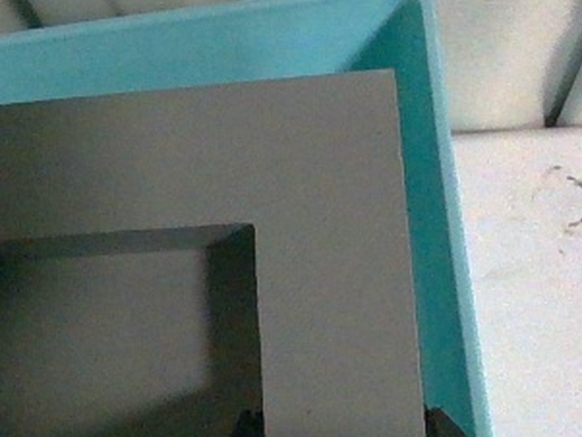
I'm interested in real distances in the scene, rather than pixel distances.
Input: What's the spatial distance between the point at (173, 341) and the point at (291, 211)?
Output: 27 millimetres
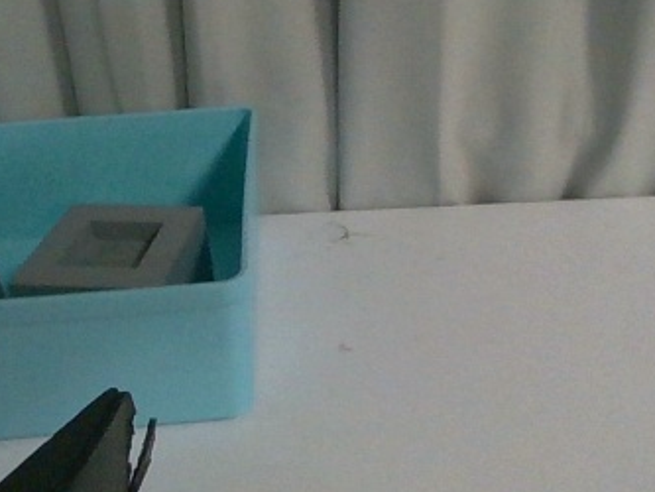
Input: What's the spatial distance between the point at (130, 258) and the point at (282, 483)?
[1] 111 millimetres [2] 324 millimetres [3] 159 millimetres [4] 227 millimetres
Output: [3] 159 millimetres
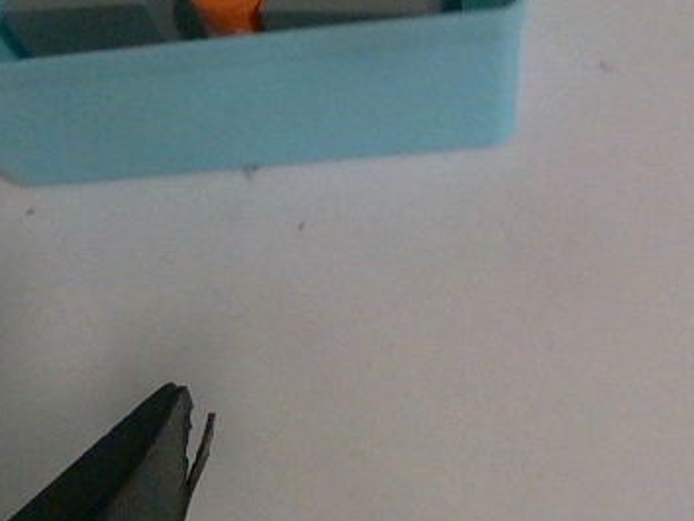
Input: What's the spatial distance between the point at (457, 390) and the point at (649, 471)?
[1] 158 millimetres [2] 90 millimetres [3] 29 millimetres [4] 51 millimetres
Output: [2] 90 millimetres
